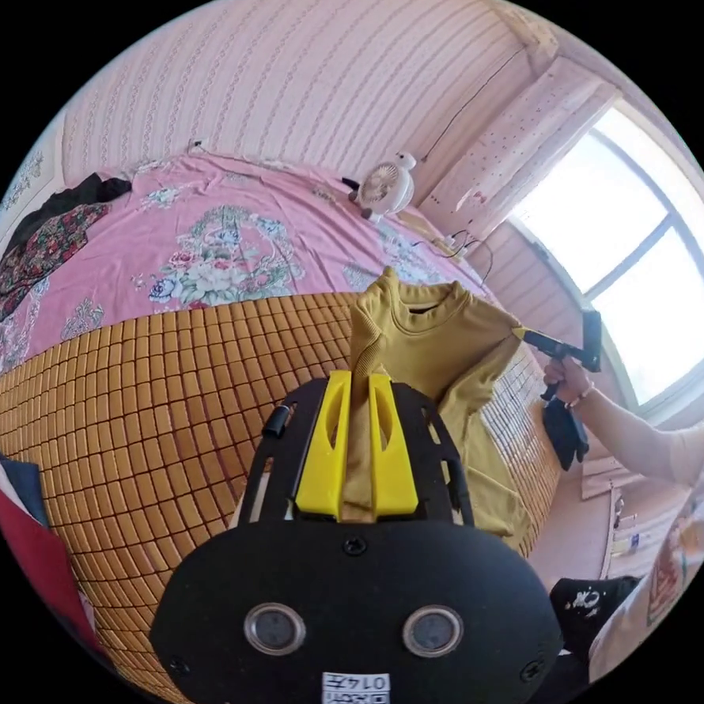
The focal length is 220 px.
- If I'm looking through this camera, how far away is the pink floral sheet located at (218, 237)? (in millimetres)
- Approximately 441 millimetres
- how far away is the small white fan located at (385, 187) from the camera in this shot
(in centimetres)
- Approximately 74.4 centimetres
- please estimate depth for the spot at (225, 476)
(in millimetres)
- Approximately 220 millimetres
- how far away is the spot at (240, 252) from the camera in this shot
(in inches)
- Approximately 17.3 inches
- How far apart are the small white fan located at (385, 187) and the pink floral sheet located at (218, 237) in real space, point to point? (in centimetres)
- Approximately 65.3 centimetres
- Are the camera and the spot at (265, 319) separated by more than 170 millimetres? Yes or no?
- Yes
